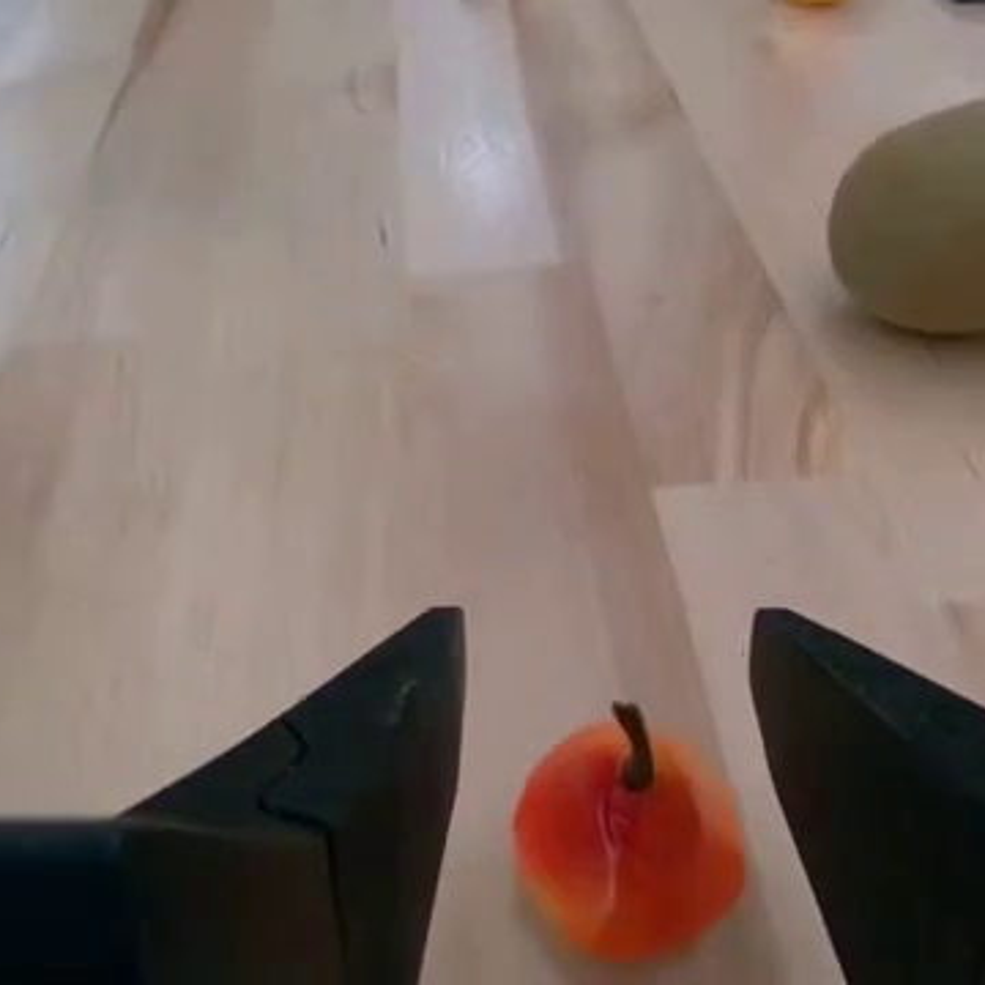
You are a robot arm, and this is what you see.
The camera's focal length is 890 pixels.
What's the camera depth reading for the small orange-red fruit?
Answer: 11.5 cm
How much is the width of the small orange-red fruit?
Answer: 2.8 cm
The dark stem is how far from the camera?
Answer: 11.6 cm
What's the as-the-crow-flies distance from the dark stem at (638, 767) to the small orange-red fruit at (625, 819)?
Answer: 0.7 cm
